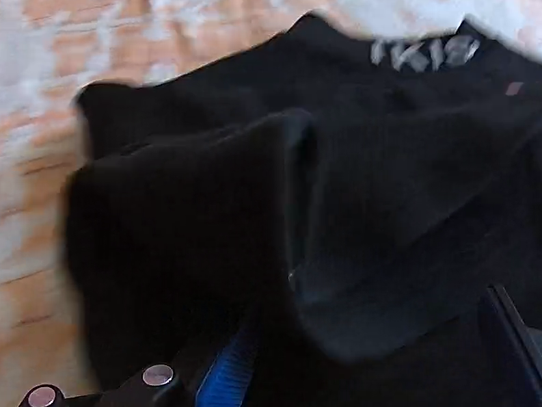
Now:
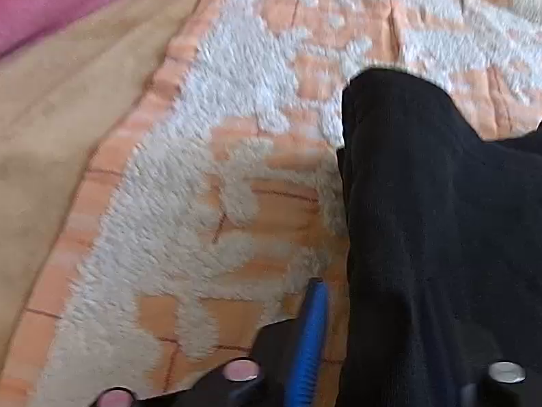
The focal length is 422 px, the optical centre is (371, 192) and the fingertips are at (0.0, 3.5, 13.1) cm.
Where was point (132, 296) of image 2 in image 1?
out of view
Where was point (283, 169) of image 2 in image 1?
[46, 145]
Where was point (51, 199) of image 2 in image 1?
out of view
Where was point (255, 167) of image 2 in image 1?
[23, 152]
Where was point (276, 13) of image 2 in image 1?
[39, 6]
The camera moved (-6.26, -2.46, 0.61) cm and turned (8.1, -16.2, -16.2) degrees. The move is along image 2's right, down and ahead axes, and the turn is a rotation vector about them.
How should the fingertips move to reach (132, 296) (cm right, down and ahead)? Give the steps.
In image 1: out of view, so can't triangulate
Estimated depth: about 15.5 cm
Right of the camera: about -10.2 cm
Down from the camera: about 4.4 cm
From the fingertips = (right, down, depth) - fingertips = (-10.2, 4.4, 15.5) - (0.0, 3.5, 13.1) = (-10.2, 0.9, 2.4) cm
Between the fingers? no
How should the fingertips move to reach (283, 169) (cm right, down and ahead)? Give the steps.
In image 1: (46, 145)
Lens distortion: too large to triangulate
Estimated depth: about 20.6 cm
Right of the camera = (x - centre x) * depth / focal length = (283 - 371) * 20.6 / 422 = -4.3 cm
Down from the camera = (y - centre y) * depth / focal length = (169 - 192) * 20.6 / 422 = -1.1 cm
From the fingertips = (right, down, depth) - fingertips = (-4.3, -1.1, 20.6) - (0.0, 3.5, 13.1) = (-4.3, -4.6, 7.5) cm
Between the fingers? no
